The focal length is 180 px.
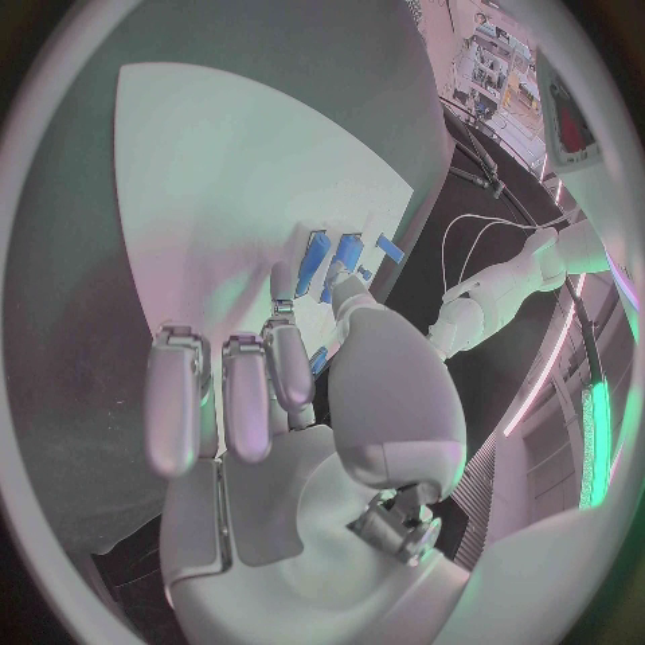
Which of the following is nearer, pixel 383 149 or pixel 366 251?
pixel 383 149

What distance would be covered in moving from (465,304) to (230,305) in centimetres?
40.2

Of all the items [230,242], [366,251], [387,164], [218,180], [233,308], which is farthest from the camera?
[366,251]

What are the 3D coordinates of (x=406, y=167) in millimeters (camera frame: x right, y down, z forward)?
(135, -185, 214)

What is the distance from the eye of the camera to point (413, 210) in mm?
347

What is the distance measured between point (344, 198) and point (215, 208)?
0.117 m

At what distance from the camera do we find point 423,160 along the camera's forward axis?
0.249 m

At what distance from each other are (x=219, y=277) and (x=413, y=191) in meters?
0.355

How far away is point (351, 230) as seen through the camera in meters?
0.193

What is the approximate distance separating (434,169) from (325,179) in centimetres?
40.6

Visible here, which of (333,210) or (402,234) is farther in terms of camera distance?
(402,234)

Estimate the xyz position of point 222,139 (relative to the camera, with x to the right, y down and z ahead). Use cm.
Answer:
(-4.3, -6.8, 6.1)

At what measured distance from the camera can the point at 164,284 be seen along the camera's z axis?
0.077 metres

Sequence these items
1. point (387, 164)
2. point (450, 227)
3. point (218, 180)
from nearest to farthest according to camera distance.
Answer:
point (218, 180), point (387, 164), point (450, 227)

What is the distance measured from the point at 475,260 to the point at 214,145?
79.1 cm

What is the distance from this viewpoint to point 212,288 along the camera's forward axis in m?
0.104

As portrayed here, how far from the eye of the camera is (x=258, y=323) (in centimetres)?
16.1

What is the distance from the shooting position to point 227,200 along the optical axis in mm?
81

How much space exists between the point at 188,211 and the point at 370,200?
0.610 feet

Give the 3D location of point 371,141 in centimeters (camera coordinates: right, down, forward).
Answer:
(5.2, -13.7, 13.5)

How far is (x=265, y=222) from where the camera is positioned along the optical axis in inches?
4.24

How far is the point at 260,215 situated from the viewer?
0.102m

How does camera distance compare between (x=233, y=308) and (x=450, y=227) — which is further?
(x=450, y=227)
